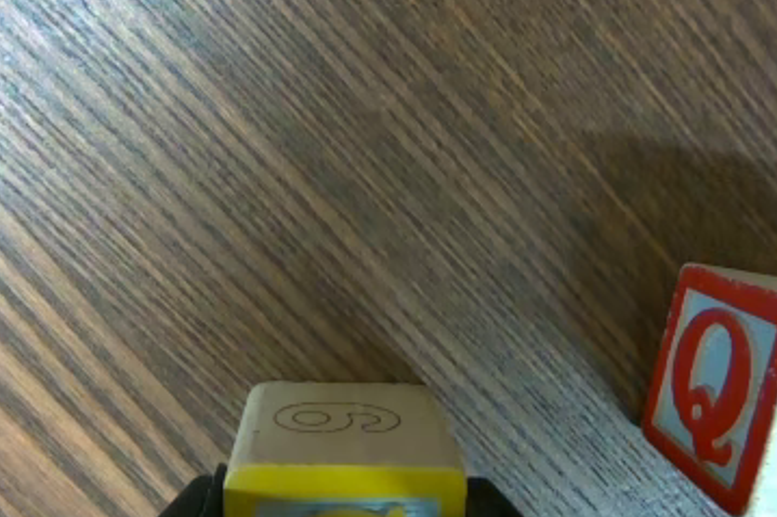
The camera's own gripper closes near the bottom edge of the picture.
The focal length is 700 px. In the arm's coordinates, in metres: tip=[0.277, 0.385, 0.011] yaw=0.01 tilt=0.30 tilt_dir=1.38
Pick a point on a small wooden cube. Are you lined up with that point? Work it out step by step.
Small wooden cube: pixel (343, 496)
Going straight down, the gripper lands at: (342, 510)
Gap right in the image: about -0.001 m
Gap up in the image: about 0.008 m
Image right, in the arm's axes = (cos(yaw), sin(yaw)) = (cos(0.01), sin(0.01)) = (1.000, 0.010)
Image up, in the arm's axes = (-sin(yaw), cos(yaw)) = (-0.010, 1.000)
Move = gap right * image right + gap up * image up = -0.001 * (1.000, 0.010) + 0.008 * (-0.010, 1.000) = (-0.001, 0.008) m
Target = tip + move = (0.277, 0.385) + (-0.001, 0.008) = (0.276, 0.393) m
Distance to move = sqrt((-0.001)^2 + 0.008^2) = 0.008 m
Lined up (within 0.02 m)? 0.008 < 0.02, so yes
